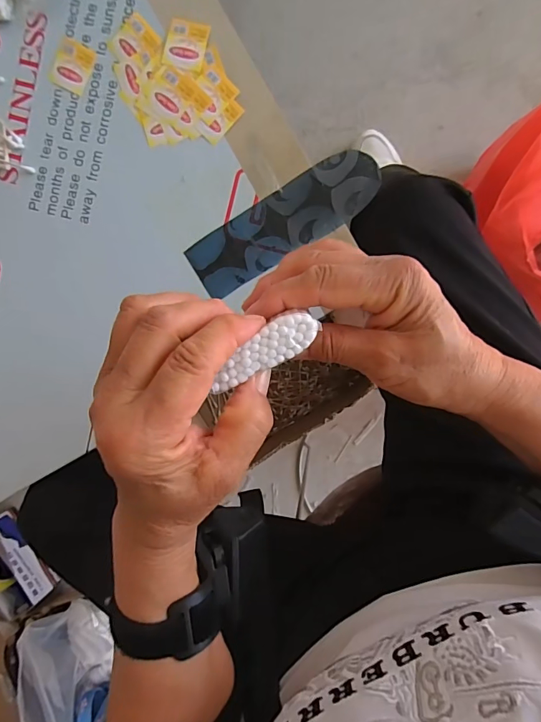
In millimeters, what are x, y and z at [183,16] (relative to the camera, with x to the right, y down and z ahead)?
(-82, -325, 391)

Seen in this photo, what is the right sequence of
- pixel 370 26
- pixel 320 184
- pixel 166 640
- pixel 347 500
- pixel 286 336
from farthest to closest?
pixel 370 26 > pixel 347 500 > pixel 320 184 > pixel 166 640 > pixel 286 336

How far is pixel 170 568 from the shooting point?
215 millimetres

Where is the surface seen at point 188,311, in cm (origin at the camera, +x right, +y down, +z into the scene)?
(-3.7, -2.2, 18.7)

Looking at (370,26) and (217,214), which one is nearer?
(217,214)

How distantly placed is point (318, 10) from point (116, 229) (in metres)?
0.712

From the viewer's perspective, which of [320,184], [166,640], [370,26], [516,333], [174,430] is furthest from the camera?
[370,26]

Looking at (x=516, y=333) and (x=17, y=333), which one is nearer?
(x=516, y=333)

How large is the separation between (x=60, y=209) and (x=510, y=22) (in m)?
0.874

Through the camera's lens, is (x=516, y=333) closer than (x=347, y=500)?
Yes

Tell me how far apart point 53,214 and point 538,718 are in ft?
1.643

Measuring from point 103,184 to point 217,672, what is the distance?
0.423 m

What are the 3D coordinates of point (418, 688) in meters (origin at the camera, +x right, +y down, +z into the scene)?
(0.061, 0.134, 0.170)

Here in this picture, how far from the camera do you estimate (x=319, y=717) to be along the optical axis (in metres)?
0.179

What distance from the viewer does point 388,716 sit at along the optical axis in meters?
0.164

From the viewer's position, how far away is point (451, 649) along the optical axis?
174mm

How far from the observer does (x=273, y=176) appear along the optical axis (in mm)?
391

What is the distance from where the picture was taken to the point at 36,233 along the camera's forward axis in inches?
16.70

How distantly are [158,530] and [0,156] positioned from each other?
422mm

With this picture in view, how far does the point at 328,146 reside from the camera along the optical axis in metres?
0.833

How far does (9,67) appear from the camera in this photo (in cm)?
41.7

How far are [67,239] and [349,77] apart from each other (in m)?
0.679

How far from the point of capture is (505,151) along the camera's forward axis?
60.1cm
